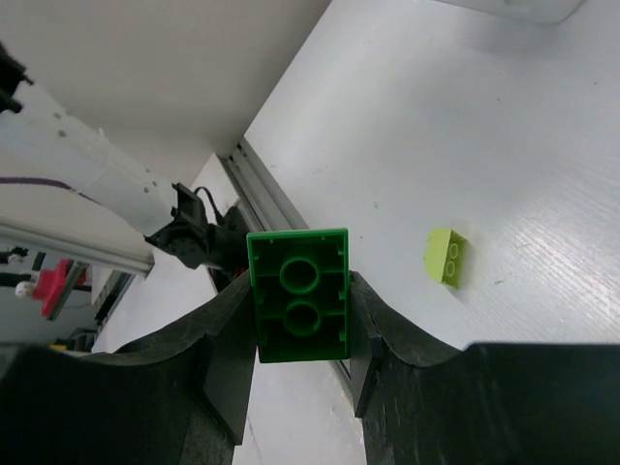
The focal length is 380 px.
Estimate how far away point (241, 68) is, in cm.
71.7
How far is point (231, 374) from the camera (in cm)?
9.5
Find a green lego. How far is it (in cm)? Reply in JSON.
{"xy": [297, 295], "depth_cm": 12.4}
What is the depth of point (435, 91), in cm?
42.3
